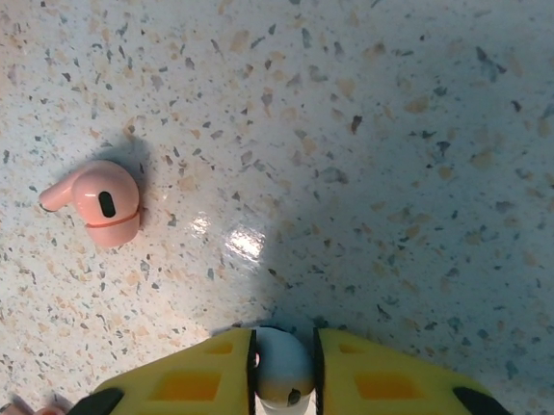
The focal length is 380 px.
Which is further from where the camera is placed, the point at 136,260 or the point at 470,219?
the point at 136,260

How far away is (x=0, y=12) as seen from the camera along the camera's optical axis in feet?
0.33

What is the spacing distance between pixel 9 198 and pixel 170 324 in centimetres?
6.5

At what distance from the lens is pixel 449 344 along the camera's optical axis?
83mm

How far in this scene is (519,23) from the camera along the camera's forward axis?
6.5cm

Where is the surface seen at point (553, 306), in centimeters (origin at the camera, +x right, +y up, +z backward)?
(5.6, -2.0, -7.4)

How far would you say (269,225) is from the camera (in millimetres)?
90

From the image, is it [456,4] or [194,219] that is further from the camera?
[194,219]

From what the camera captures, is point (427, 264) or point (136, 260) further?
point (136, 260)

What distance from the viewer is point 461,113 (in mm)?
71

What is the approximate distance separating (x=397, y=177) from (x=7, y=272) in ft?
0.42

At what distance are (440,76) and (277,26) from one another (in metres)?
0.04

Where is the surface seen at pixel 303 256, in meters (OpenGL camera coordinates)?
(0.006, -0.012, -0.089)

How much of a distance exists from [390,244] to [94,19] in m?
0.09

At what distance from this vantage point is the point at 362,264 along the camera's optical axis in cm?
8.5

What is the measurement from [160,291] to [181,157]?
39 millimetres

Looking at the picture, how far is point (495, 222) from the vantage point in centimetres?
7.4

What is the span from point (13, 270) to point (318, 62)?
0.12m

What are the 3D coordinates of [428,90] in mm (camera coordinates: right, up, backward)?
(29, 23, -72)

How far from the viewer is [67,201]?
103mm

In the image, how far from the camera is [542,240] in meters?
0.07
